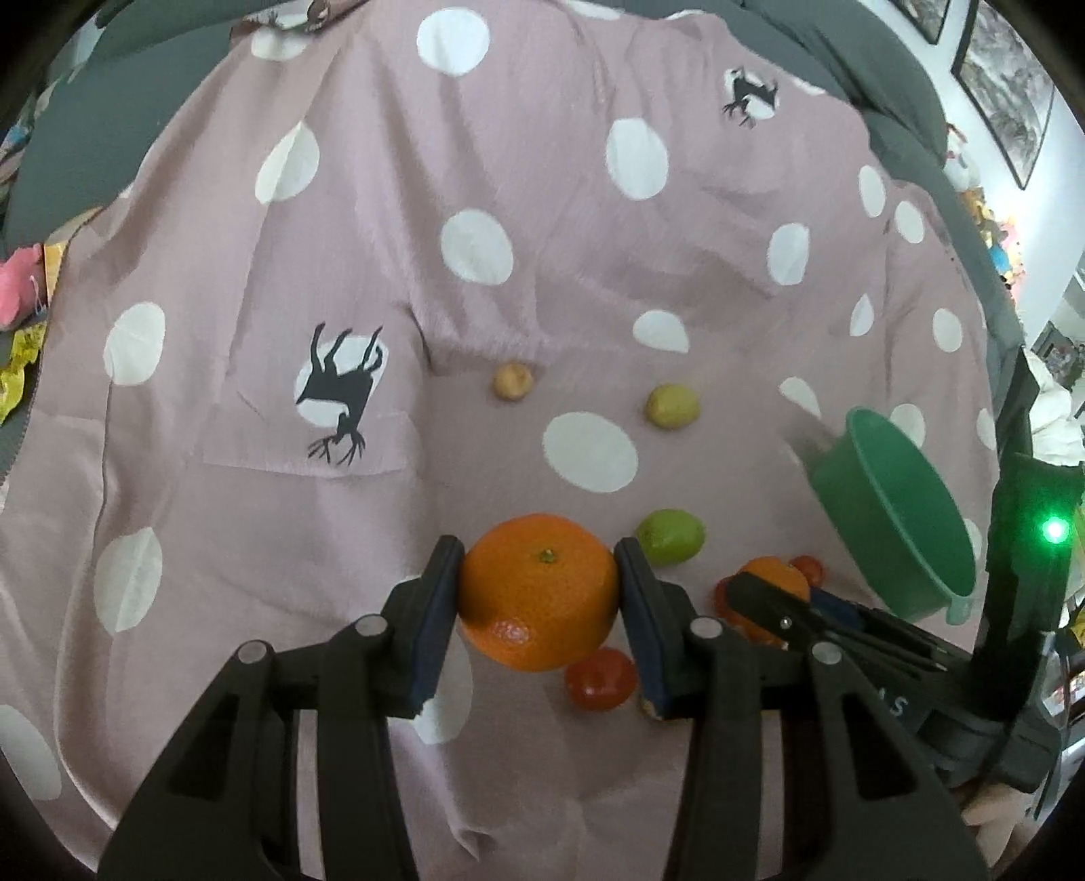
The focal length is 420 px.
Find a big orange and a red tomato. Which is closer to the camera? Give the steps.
Big orange: at (538, 589), depth ≈ 9.6 cm
Red tomato: at (601, 678), depth ≈ 15.9 cm
Depths: 9.6 < 15.9
Closer: big orange
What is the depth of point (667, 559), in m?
0.22
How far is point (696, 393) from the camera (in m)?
0.34
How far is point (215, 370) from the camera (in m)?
0.22
